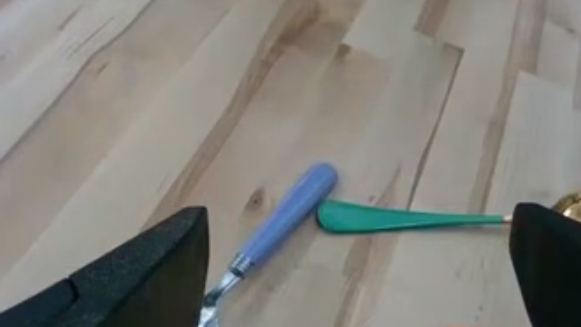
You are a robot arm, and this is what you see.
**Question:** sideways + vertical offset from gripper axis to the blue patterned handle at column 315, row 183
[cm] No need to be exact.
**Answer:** left 1cm, down 9cm

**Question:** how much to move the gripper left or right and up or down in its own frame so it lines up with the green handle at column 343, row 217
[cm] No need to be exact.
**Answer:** right 1cm, down 10cm

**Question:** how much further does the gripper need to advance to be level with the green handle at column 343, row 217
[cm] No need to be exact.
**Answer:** 19cm

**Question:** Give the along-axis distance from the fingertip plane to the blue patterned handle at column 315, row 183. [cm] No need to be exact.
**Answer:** 21cm

